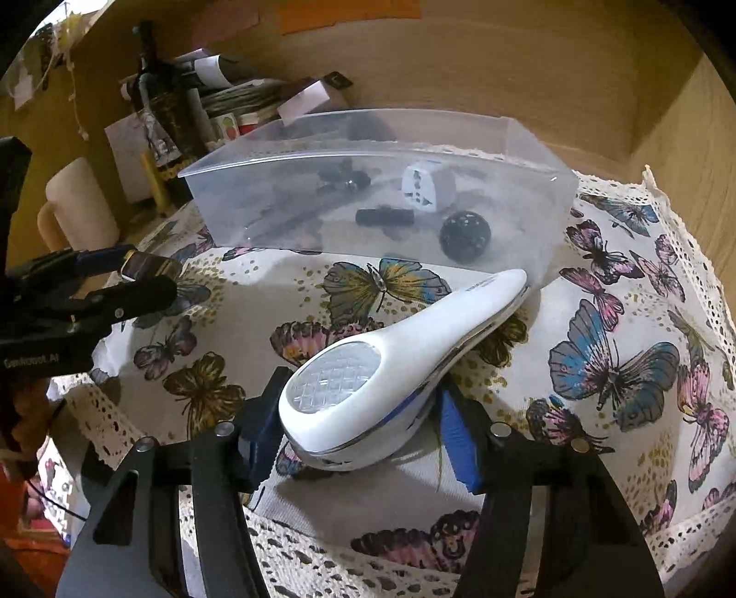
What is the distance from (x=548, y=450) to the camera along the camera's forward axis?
6.2 centimetres

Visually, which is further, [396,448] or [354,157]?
[354,157]

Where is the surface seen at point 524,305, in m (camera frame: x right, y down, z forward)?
(0.094, 0.000, 0.144)

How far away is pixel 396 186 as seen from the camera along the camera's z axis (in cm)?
13.8

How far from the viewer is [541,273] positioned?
14.6 centimetres

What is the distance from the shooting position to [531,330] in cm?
13.3

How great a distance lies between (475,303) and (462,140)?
8.63 inches

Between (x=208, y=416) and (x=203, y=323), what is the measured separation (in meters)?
0.07

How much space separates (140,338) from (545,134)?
497mm

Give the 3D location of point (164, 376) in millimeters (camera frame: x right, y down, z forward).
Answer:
(-115, 42, 135)

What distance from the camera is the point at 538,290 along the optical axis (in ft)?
0.49

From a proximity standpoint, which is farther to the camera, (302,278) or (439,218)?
(302,278)

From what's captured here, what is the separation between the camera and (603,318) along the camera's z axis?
12.8cm

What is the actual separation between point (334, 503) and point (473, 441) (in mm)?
59

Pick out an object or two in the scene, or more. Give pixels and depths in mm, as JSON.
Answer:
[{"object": "black ball", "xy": [465, 236], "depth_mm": 147}, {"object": "white plug adapter", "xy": [428, 186], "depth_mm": 132}]

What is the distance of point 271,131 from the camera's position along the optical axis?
0.25 metres

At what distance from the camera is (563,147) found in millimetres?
275

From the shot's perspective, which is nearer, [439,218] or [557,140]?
[439,218]
